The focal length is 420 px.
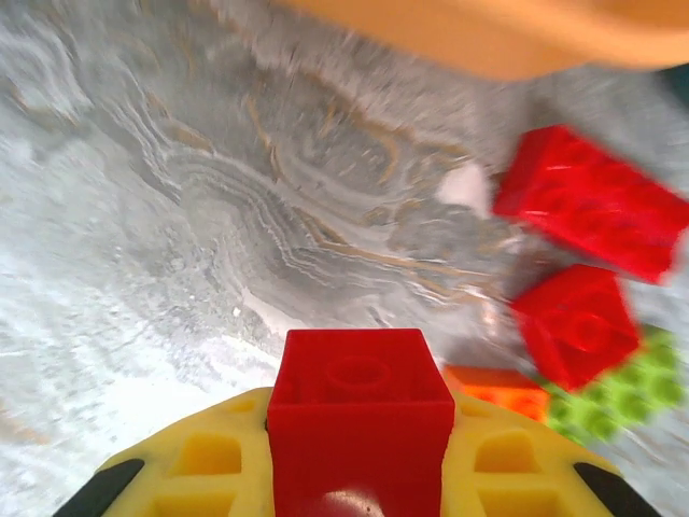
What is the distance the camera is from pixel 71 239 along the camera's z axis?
127mm

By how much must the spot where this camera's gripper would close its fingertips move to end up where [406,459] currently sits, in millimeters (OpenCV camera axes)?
(7, -4, -28)

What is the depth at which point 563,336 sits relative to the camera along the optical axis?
0.141 meters

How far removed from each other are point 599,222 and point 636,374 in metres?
0.067

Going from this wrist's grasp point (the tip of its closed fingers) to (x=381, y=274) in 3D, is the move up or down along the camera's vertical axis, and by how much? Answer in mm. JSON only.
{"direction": "up", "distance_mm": 30}

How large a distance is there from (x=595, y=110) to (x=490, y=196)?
51 mm

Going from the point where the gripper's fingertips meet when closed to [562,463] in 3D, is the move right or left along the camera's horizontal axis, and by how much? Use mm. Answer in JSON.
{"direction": "right", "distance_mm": 30}

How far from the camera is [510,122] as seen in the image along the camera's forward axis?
14.7cm

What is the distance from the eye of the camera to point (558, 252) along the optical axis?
0.519 feet

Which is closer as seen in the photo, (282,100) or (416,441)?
(416,441)

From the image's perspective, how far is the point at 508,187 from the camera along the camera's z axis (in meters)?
0.144

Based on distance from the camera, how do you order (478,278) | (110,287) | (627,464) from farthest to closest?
(627,464)
(478,278)
(110,287)

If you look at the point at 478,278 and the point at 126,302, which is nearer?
the point at 126,302

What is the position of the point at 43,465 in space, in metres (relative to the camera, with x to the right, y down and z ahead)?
(-0.099, 0.067, 0.135)

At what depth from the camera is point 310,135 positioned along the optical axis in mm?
135

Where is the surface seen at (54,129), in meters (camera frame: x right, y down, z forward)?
(-0.086, -0.038, 0.122)

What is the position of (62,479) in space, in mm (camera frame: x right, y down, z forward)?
(-94, 72, 137)

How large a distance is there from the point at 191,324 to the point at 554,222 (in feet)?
0.402

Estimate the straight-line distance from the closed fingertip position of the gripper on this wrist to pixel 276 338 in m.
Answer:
0.057

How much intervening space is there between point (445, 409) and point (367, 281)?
0.086m

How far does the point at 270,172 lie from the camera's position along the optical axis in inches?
5.31

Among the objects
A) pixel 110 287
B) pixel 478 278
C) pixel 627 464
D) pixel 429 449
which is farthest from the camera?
pixel 627 464

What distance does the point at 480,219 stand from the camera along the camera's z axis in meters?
0.151

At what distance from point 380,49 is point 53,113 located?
100 mm

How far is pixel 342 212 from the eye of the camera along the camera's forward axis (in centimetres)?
14.1

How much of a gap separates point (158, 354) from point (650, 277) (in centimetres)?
16.9
